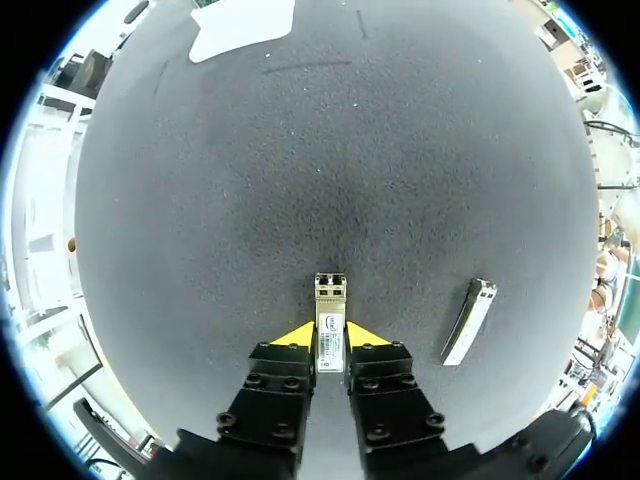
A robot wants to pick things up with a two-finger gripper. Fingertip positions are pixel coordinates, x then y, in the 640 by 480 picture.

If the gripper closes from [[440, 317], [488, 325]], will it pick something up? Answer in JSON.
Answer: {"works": true}

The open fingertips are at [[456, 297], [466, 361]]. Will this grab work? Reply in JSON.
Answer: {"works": false, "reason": "slips"}

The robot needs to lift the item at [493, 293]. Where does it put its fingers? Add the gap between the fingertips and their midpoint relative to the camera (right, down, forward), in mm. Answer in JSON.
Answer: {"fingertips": [[443, 322], [484, 325]], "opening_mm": 36, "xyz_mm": [82, 48, 101]}

